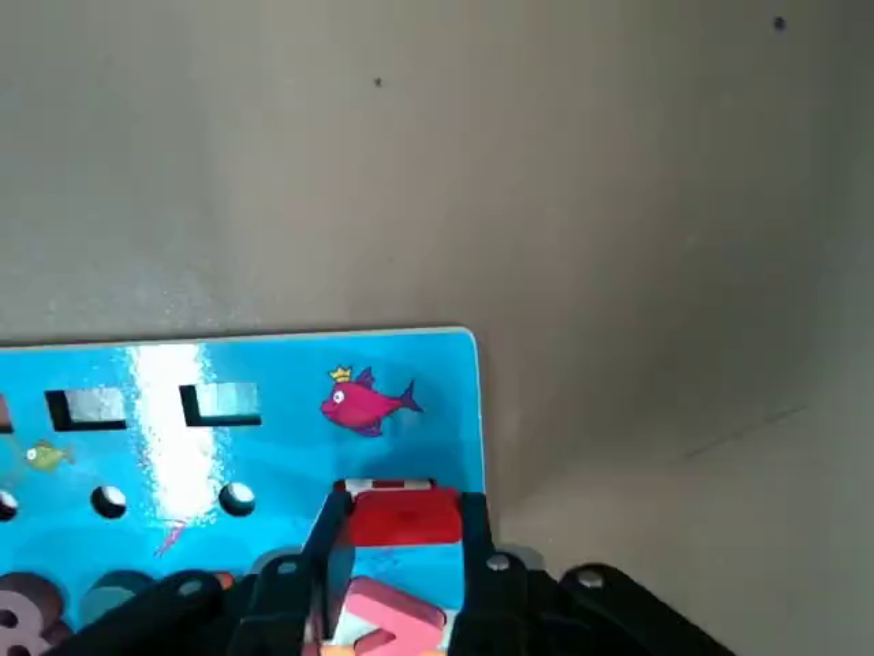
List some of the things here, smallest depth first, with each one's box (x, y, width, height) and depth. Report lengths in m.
pink number piece: [346, 577, 99, 79]; 0.170 m
blue puzzle board: [0, 328, 485, 299]; 0.173 m

